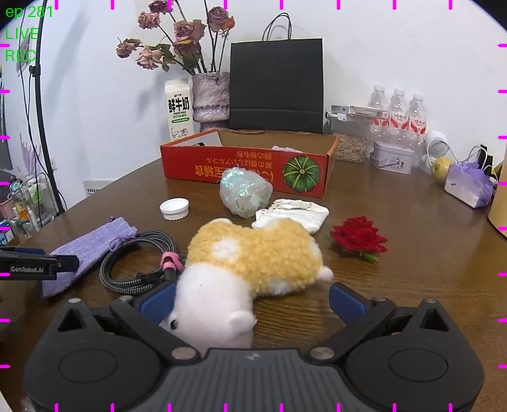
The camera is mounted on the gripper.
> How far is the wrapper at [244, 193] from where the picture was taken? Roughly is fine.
28 centimeters
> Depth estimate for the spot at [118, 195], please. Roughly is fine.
41 centimeters
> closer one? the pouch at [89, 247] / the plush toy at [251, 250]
the plush toy
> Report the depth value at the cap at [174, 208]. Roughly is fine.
30 centimeters
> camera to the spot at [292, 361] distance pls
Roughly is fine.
5 centimeters
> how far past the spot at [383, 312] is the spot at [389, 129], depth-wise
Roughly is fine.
45 centimeters
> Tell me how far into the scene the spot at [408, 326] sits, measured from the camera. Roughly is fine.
6 centimeters
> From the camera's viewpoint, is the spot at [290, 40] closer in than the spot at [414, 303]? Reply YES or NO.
NO
